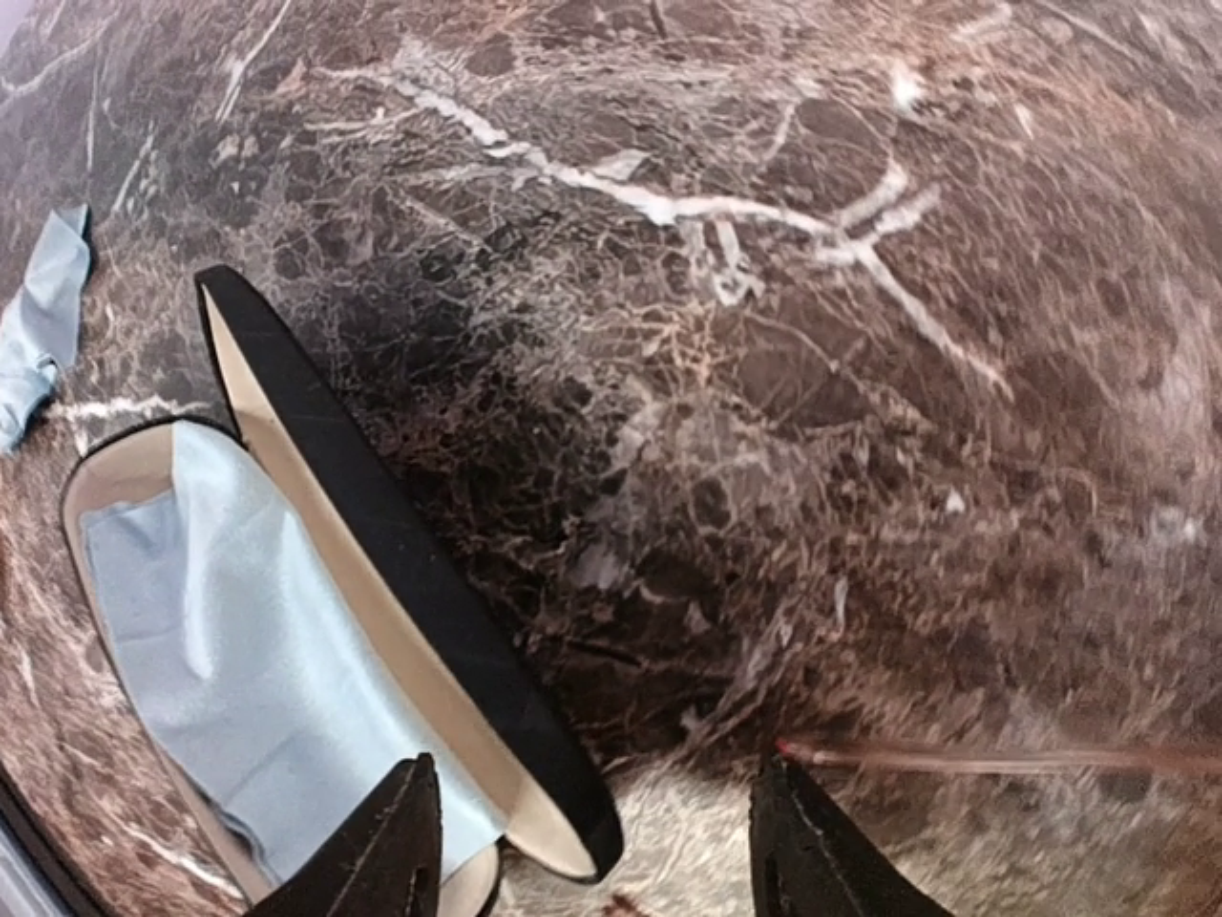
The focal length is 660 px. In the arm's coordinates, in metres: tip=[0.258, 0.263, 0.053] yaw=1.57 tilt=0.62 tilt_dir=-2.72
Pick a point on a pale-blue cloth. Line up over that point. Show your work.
Pale-blue cloth: pixel (252, 673)
Where the gripper would land: (595, 792)
Error right in the picture ~ -0.091 m
Error up in the picture ~ 0.006 m
Picture right, in the arm's axes = (cos(yaw), sin(yaw)) = (cos(1.57), sin(1.57)) = (0.001, 1.000)
Picture up, in the arm's axes = (-sin(yaw), cos(yaw)) = (-1.000, 0.001)
Move = error right * picture right + error up * picture up = -0.091 * (0.001, 1.000) + 0.006 * (-1.000, 0.001) = (-0.006, -0.091) m
Goal = tip + move = (0.258, 0.263) + (-0.006, -0.091) = (0.252, 0.172) m
Distance to move = sqrt((-0.006)**2 + (-0.091)**2) = 0.091 m
Lined up before moving (within 0.02 m)? 0.091 >= 0.02, so no
